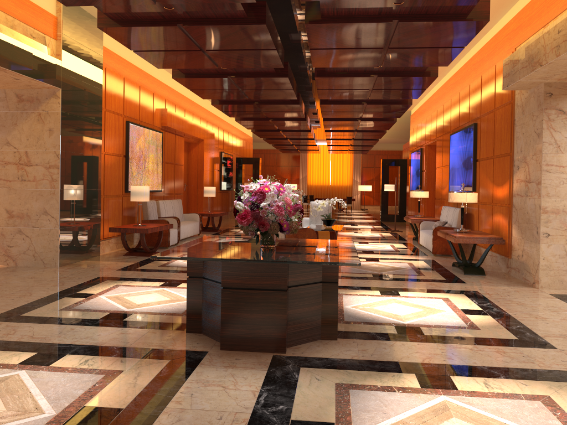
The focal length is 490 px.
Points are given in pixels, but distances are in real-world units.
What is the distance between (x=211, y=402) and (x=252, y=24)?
454cm

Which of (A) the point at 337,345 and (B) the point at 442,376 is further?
(A) the point at 337,345

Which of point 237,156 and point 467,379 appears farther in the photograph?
point 237,156

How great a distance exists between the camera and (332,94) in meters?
10.4

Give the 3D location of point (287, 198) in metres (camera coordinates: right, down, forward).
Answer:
(0.04, 0.05, 4.29)

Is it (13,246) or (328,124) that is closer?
(13,246)

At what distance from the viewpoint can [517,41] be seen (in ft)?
24.3

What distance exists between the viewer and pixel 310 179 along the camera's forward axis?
103 ft

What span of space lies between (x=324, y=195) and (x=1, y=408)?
28.8 meters

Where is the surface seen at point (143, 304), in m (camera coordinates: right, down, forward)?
(-1.51, 1.20, 5.31)

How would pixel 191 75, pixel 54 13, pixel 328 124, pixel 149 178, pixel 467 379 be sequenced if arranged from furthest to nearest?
pixel 328 124, pixel 149 178, pixel 191 75, pixel 54 13, pixel 467 379

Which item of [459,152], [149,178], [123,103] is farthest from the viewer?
[149,178]

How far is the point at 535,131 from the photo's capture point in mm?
6722

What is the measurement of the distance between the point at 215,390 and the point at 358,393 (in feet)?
2.96

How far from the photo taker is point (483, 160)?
29.4 feet

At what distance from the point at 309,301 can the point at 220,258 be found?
2.91 ft

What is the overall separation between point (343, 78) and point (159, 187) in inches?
211

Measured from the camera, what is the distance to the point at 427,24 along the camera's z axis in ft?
19.4

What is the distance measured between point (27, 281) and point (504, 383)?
573 cm

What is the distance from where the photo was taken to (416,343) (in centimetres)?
412

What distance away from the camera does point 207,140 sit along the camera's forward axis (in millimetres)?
15702

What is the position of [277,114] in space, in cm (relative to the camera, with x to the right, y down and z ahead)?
(-16, -214, 1345)

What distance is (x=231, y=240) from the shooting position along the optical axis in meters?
4.95
